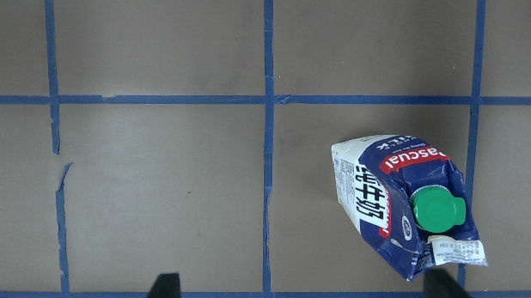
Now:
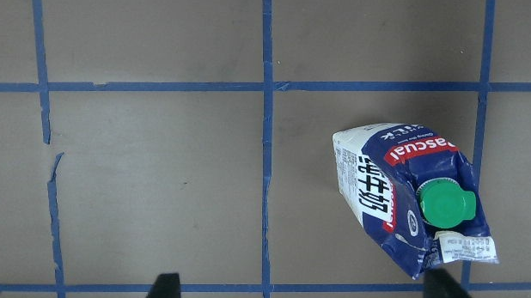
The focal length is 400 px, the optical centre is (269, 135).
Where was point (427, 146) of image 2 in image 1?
[419, 155]
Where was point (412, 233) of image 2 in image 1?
[406, 237]
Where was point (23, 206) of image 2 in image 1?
[32, 215]
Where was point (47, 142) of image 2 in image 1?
[56, 153]
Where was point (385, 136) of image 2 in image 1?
[380, 147]
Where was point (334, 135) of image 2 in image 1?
[333, 146]
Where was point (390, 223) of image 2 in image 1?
[386, 229]
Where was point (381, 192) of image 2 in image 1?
[377, 200]
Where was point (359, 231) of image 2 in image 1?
[357, 238]
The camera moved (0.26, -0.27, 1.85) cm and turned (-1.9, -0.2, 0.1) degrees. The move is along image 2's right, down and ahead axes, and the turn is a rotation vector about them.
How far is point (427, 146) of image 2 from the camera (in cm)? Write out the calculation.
Match in image 1: (419, 155)
Lens distortion: small
With the camera's turn undone = (419, 155) rotated by (1.9, 0.2, -0.1) degrees = (420, 141)
Disparity in x = 420 − 427 = -7 px, too small to triangulate
Depth by eye ≈ 28.4 cm
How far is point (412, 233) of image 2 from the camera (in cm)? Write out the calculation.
Match in image 1: (406, 237)
Lens distortion: small
With the camera's turn undone = (406, 237) rotated by (1.9, 0.2, -0.1) degrees = (407, 223)
Disparity in y = 223 − 233 = -10 px
Pixels from centre = 223 − 135 = 88 px
Depth = (focal length × move down − pixels from centre × move ahead) / disparity = (400 × (-0.27) − 88 × 1.85) / (-10) = (-108 − 162.8) / (-10) = -270.8 / (-10) = 27.1 cm
